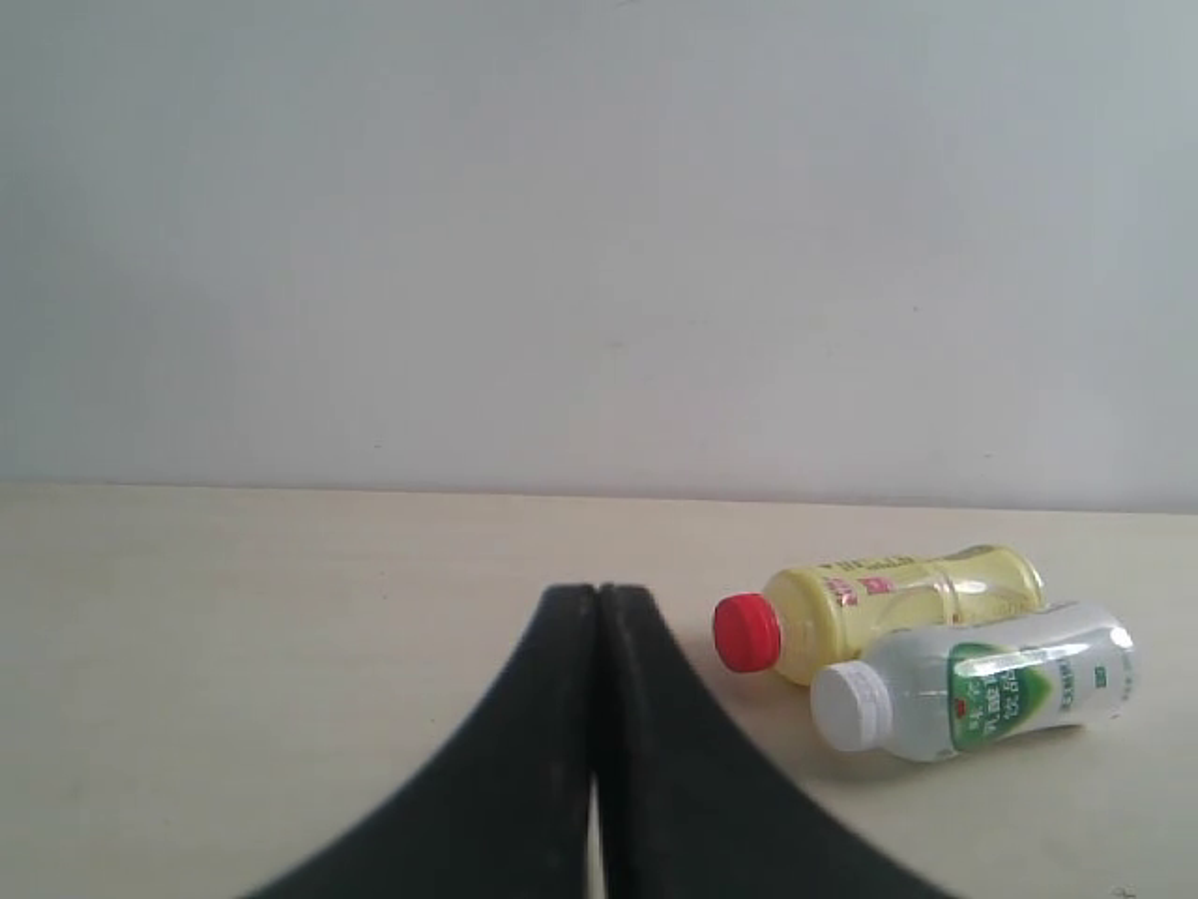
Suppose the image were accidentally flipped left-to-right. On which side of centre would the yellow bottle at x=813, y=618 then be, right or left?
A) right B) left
B)
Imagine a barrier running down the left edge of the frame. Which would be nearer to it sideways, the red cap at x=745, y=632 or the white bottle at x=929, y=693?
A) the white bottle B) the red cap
B)
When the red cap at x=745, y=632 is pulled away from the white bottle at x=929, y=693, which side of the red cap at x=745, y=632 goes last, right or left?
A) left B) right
B)
